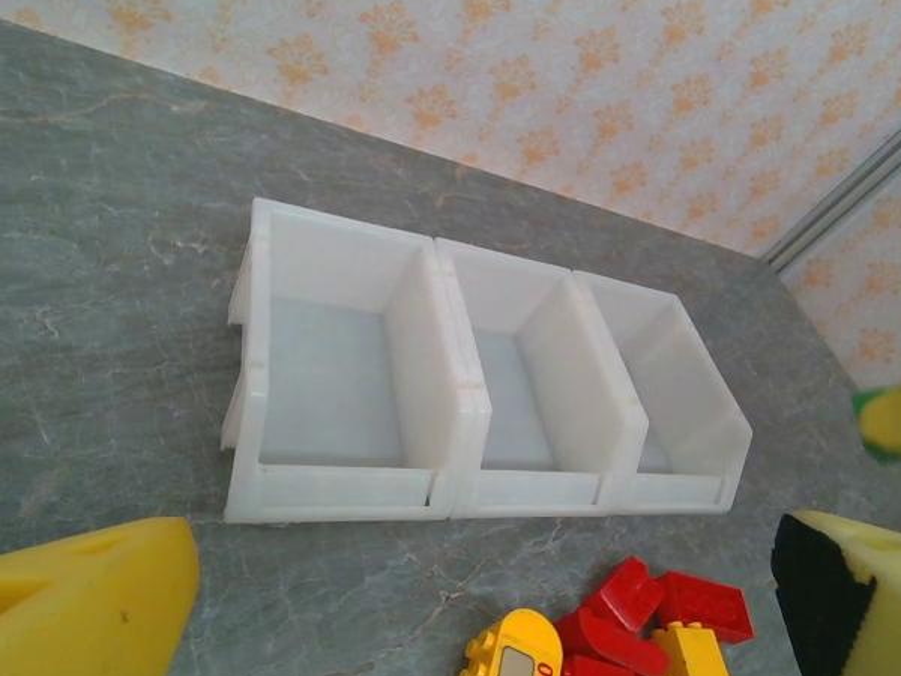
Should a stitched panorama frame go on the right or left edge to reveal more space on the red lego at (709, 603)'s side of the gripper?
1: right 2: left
1

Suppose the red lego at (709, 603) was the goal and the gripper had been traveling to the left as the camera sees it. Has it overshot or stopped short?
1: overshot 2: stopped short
1

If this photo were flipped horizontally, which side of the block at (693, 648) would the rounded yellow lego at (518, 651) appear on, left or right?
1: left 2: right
2

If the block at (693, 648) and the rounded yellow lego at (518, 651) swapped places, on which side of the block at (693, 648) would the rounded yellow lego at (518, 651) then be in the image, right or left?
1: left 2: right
2

